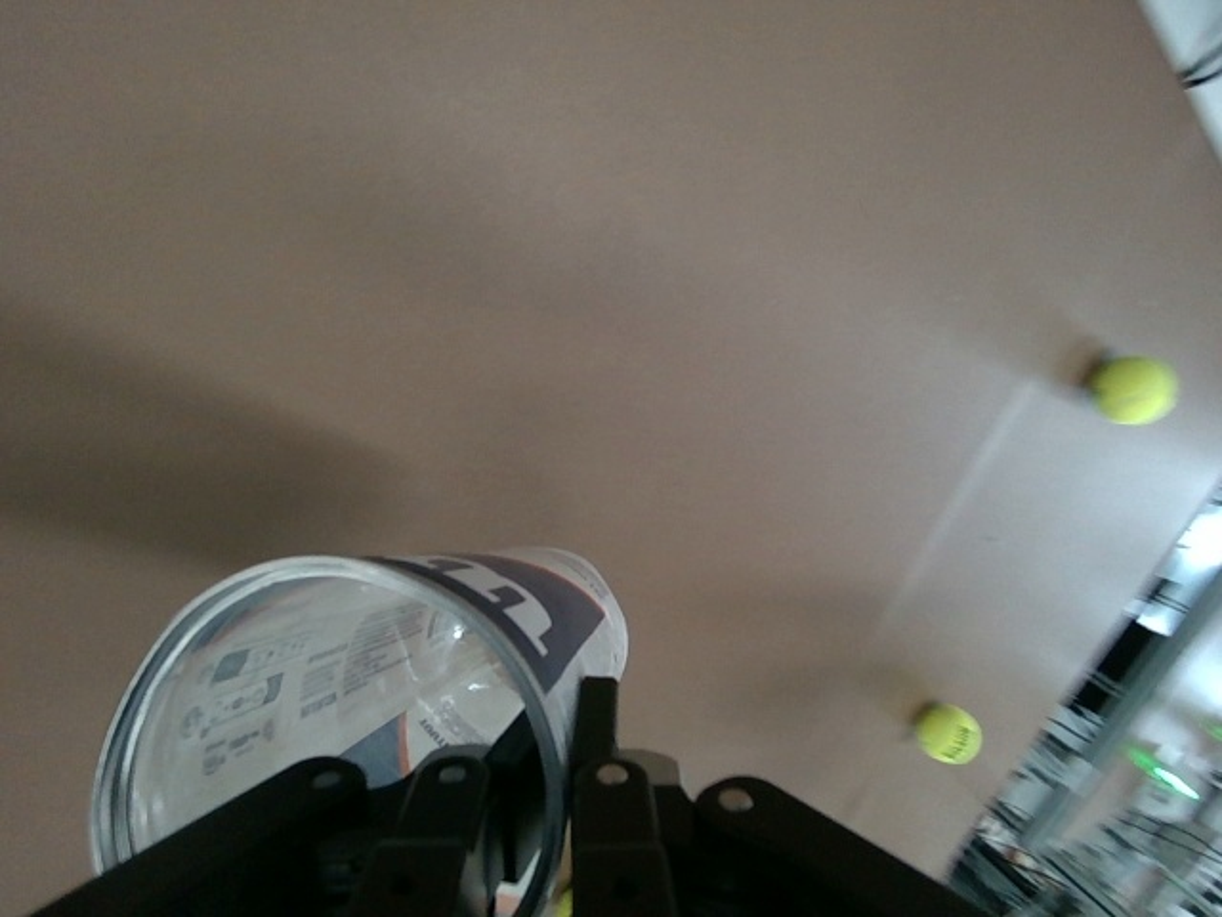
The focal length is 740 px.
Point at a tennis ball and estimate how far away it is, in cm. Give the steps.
Pixel: (1135, 390)
Endpoints: (1132, 356), (1132, 425)
Size in the image = 425 - 356 = 69 px
Actual size ~ 6.7 cm
Depth = focal length * actual size / size in the image = 740 * 6.7 / 69 = 71.9 cm
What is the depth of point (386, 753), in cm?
19.4
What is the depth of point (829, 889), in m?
0.093
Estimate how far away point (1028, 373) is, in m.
0.663
